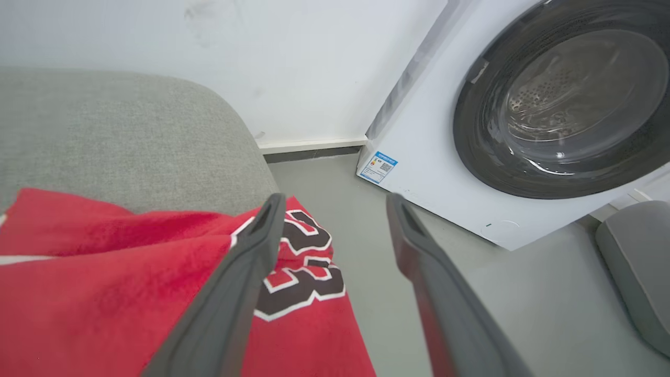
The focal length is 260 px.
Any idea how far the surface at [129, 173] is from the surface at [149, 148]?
About 1.3 in.
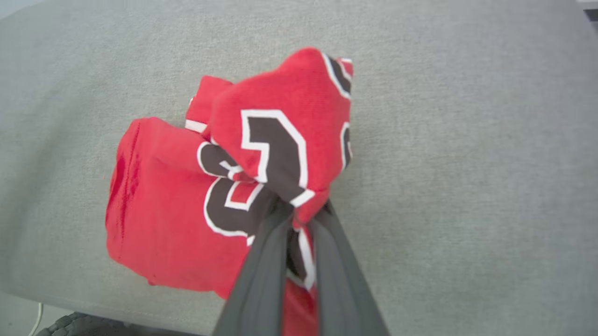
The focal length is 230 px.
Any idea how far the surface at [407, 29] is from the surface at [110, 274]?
About 14.5 in.
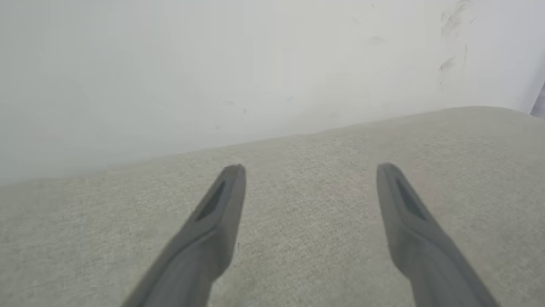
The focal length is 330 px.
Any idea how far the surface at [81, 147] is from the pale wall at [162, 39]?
About 6.1 in.
